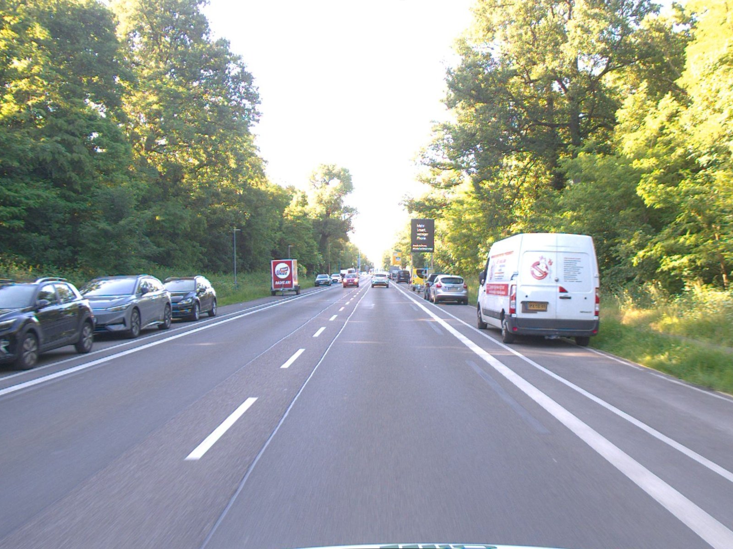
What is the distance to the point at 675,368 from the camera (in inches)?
485

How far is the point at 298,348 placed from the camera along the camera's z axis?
1516cm

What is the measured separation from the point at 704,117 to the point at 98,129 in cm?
3081

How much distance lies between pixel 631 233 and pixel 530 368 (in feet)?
59.5

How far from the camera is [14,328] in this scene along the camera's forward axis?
41.8ft

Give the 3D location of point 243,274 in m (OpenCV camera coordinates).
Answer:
(-12.60, -0.04, 76.57)

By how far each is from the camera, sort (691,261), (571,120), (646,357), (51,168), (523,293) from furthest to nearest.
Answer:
(571,120), (51,168), (691,261), (523,293), (646,357)

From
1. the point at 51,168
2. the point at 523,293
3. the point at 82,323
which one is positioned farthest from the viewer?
the point at 51,168

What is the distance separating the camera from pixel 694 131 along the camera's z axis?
118 feet

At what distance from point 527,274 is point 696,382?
17.0ft

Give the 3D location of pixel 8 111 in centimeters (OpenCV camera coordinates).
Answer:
(-1637, -712, 3462)

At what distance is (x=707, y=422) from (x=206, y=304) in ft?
69.4

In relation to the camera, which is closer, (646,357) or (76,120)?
(646,357)

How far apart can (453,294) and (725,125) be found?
47.9 ft

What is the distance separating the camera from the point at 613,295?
104ft

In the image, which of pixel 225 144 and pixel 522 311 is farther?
pixel 225 144

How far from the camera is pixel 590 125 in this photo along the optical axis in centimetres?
4706

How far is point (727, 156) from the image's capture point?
96.3 ft

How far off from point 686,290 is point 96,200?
28379mm

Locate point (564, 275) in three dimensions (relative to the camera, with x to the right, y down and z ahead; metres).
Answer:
(4.36, 0.01, 16.13)

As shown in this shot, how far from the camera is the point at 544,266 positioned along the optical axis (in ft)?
52.9

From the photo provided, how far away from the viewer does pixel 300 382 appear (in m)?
10.6

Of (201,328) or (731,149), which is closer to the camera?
(201,328)
